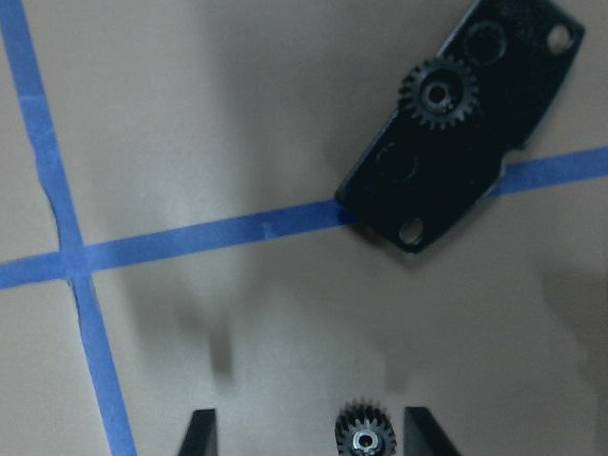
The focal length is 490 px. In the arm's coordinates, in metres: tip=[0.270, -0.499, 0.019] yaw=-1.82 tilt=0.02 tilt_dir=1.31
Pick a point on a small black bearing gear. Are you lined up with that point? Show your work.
Small black bearing gear: pixel (366, 437)
Spot straight below the gripper: (306, 402)
Gap right in the image ≈ 0.022 m
Gap up in the image ≈ -0.012 m
Image right, in the arm's axes = (cos(yaw), sin(yaw)) = (cos(-1.82), sin(-1.82)) = (-0.247, -0.969)
Image up, in the arm's axes = (-sin(yaw), cos(yaw)) = (0.969, -0.247)
Move = gap right × image right + gap up × image up = 0.022 × (-0.247, -0.969) + (-0.012) × (0.969, -0.247) = (-0.017, -0.018) m
Target = tip + move = (0.270, -0.499) + (-0.017, -0.018) = (0.253, -0.517) m
Length of the move = √((-0.017)² + (-0.018)²) = 0.025 m
Lined up (within 0.02 m)? 0.025 ≥ 0.02, so no
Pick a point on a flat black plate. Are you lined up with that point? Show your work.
Flat black plate: pixel (494, 119)
Spot straight below the gripper: (306, 402)
Gap right in the image ≈ 0.060 m
Gap up in the image ≈ 0.099 m
Image right, in the arm's axes = (cos(yaw), sin(yaw)) = (cos(-1.82), sin(-1.82)) = (-0.247, -0.969)
Image up, in the arm's axes = (-sin(yaw), cos(yaw)) = (0.969, -0.247)
Move = gap right × image right + gap up × image up = 0.060 × (-0.247, -0.969) + 0.099 × (0.969, -0.247) = (0.081, -0.083) m
Target = tip + move = (0.270, -0.499) + (0.081, -0.083) = (0.351, -0.582) m
Length of the move = √(0.081² + (-0.083)²) = 0.116 m
Lined up (within 0.02 m)? 0.116 ≥ 0.02, so no
